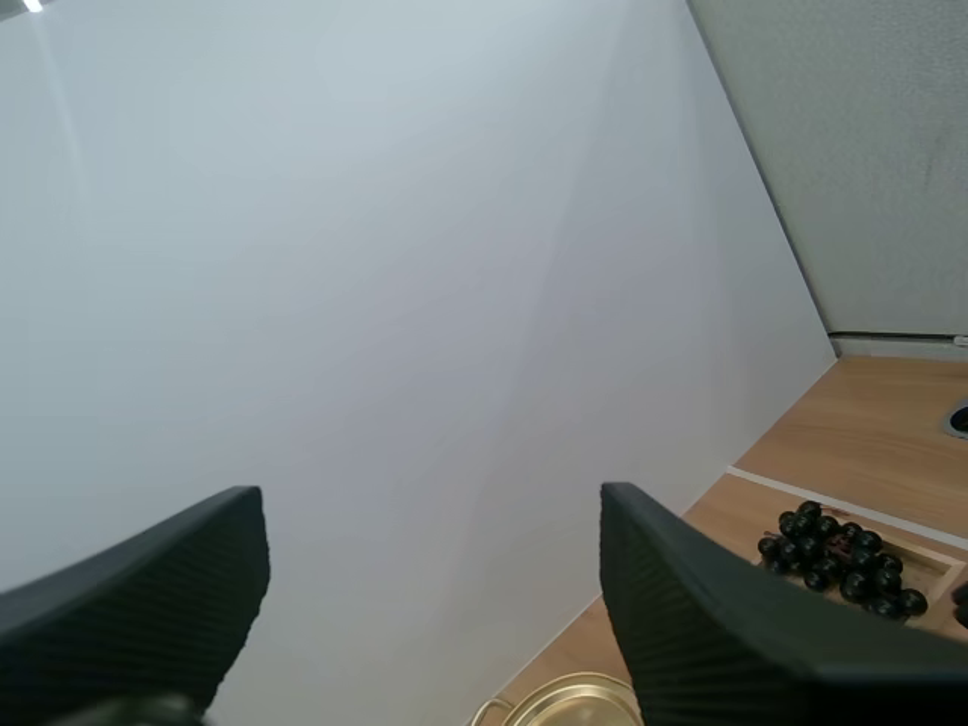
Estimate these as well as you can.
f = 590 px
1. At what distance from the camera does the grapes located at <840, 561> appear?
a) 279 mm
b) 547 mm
b)
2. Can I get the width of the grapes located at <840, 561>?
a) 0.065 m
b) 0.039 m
a)
